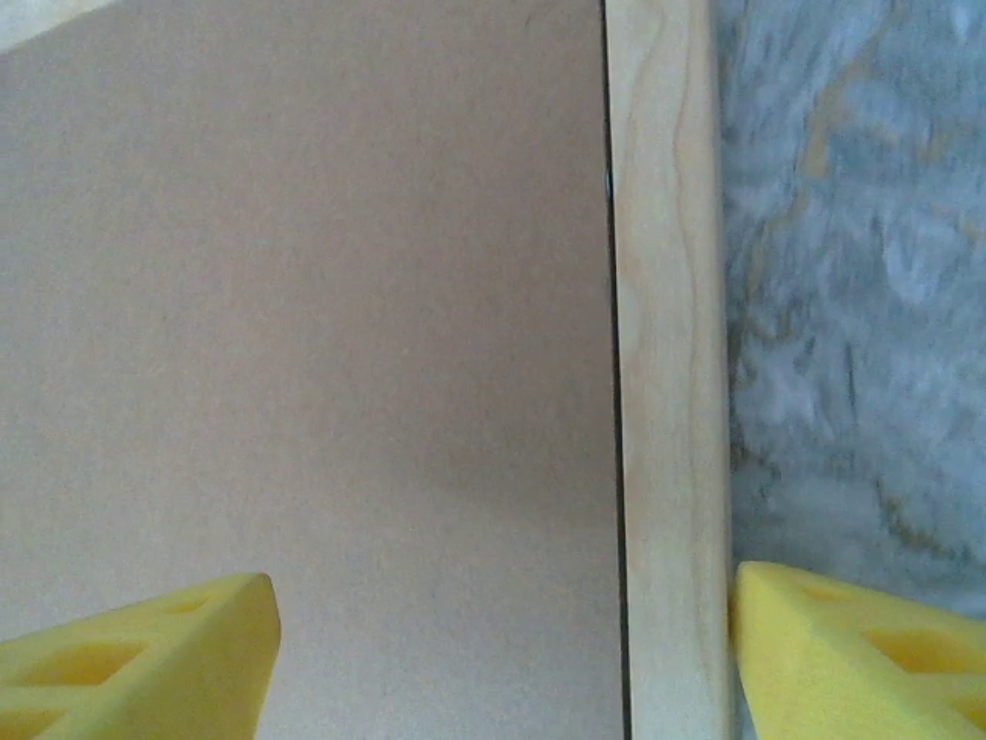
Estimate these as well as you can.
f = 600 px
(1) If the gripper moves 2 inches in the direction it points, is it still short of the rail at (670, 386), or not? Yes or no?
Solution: No
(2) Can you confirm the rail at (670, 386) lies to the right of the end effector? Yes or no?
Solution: Yes
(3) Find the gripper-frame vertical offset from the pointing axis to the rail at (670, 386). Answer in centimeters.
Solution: The gripper should go 2.7 centimeters up.
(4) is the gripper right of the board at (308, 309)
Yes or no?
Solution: Yes
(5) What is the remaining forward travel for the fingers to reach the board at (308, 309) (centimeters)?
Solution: Something like 6.9 centimeters.
